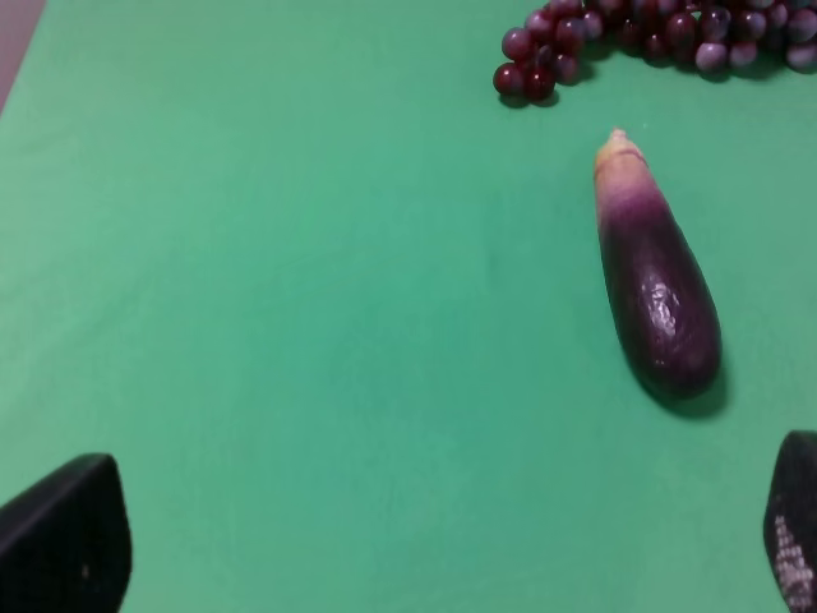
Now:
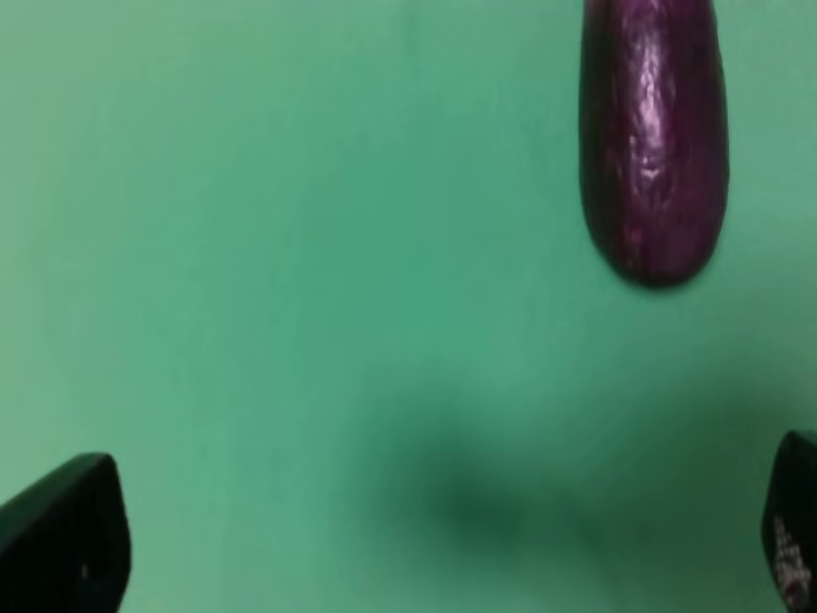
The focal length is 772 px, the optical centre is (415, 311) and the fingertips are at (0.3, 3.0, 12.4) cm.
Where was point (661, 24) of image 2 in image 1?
[645, 225]
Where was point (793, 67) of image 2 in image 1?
[746, 266]
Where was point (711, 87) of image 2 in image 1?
[688, 258]
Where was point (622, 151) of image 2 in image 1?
[638, 294]
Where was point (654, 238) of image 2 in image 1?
[672, 342]
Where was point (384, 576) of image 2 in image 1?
out of view
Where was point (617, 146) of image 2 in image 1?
[634, 292]
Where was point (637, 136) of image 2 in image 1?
[645, 283]
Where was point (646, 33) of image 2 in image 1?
[638, 231]
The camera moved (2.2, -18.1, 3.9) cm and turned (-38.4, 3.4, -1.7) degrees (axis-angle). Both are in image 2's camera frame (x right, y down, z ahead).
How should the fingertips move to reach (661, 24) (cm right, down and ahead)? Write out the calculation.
In image 1: (645, 225)
Lens distortion: small
With the camera's turn undone = (645, 225) rotated by (38.4, -3.4, 1.7) degrees = (686, -434)
Disparity in y = -434 - 24 = -458 px
Pixels from centre = -434 - 311 = -745 px
Depth = (focal length × move down - pixels from centre × move ahead) / disparity = (772 × (-18.1) - (-745) × 3.9) / (-458) = (-13973.2 - (-2905.5)) / (-458) = -11067.7 / (-458) = 24.2 cm
Right of the camera = (x - centre x) × depth / focal length = (661 - 415) × 24.2 / 772 = 7.7 cm
Down from the camera = (y - centre y) × depth / focal length = (24 - 311) × 24.2 / 772 = -9.0 cm
From the fingertips = (right, down, depth) - fingertips = (7.7, -9.0, 24.2) - (0.3, 3.0, 12.4) = (7.4, -12.0, 11.8) cm
Would the fingertips close on that exact spot? no
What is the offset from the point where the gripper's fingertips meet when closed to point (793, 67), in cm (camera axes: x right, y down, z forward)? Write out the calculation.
In image 1: (746, 266)
Lens distortion: small
With the camera's turn undone = (746, 266) rotated by (38.4, -3.4, 1.7) degrees = (799, -351)
Disparity in y = -351 - 67 = -418 px
Pixels from centre = -351 - 311 = -662 px
Depth = (focal length × move down - pixels from centre × move ahead) / disparity = (772 × (-18.1) - (-662) × 3.9) / (-418) = (-13973.2 - (-2581.8)) / (-418) = -11391.4 / (-418) = 27.3 cm
Right of the camera ≈ 13.2 cm
Down from the camera ≈ -8.5 cm
From the fingertips = (right, down, depth) - fingertips = (13.2, -8.5, 27.3) - (0.3, 3.0, 12.4) = (12.9, -11.5, 14.9) cm
Would the fingertips close on that exact spot? no
